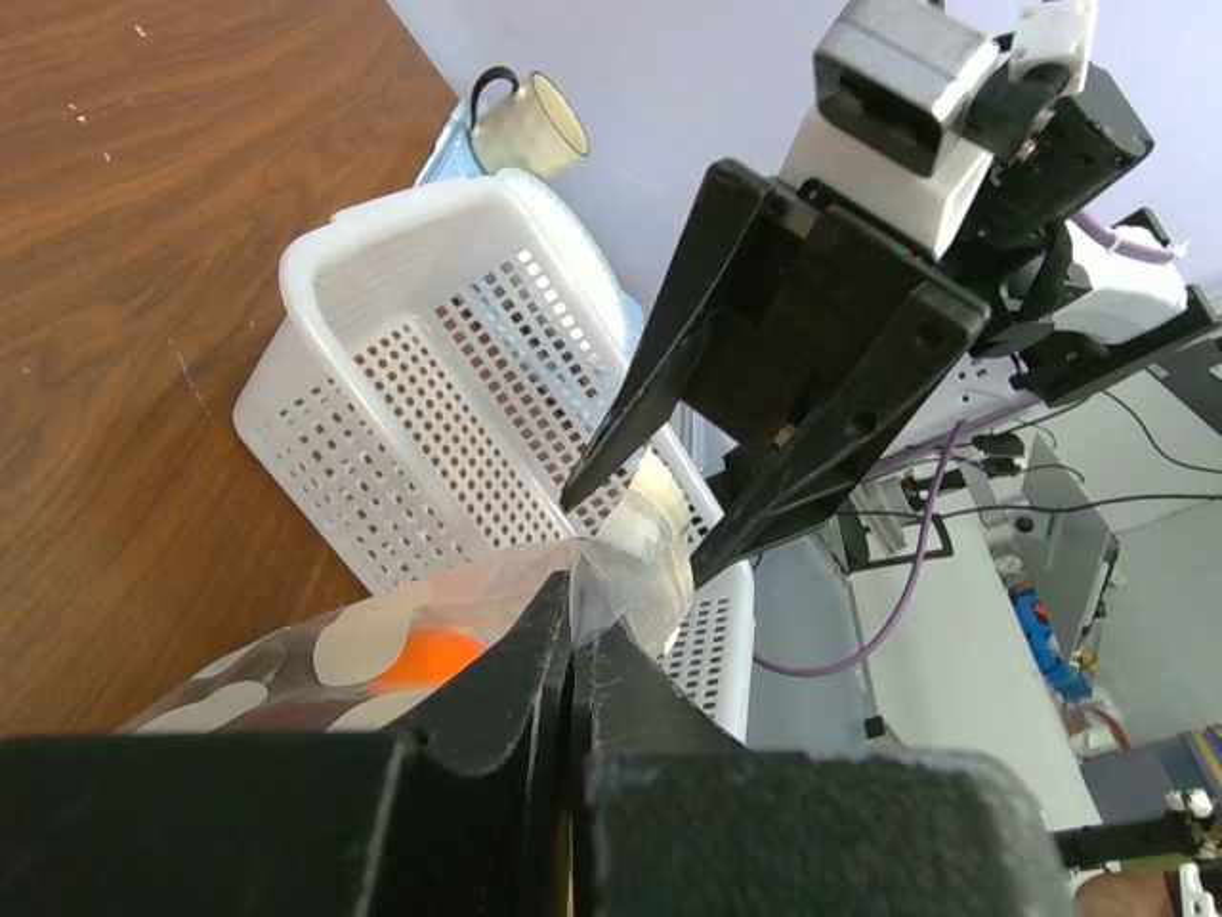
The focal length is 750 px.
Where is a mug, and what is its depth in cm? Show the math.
Location: (531, 132)
Endpoints: (470, 117), (582, 129)
Apparent span = √((582 − 470)² + (129 − 117)²) = 113 px
Physical span ≈ 10.9 cm
Depth = focal length × physical span ÷ apparent span = 750 × 10.9 ÷ 113 = 72.3 cm
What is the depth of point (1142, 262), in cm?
45.2
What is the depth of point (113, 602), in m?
0.277
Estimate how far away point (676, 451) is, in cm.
55.5
